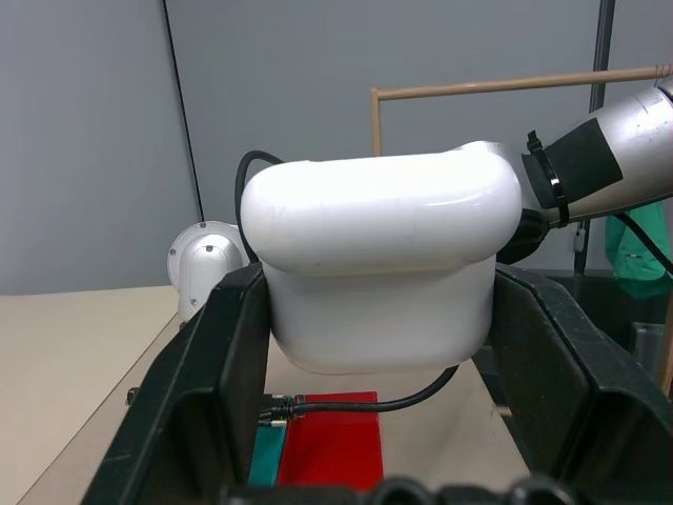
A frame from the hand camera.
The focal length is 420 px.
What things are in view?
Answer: Black gripper jaws, a glossy white rounded object, a silver robot arm, a wooden frame, black cables, red and teal items, green material, a table and grey panels
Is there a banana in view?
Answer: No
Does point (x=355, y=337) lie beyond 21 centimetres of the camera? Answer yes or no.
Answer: no
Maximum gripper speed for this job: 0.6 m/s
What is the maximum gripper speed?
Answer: 0.6 m/s
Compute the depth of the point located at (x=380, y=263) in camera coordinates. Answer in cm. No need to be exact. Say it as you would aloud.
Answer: eight centimetres
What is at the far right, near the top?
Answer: Part of a silver robot arm
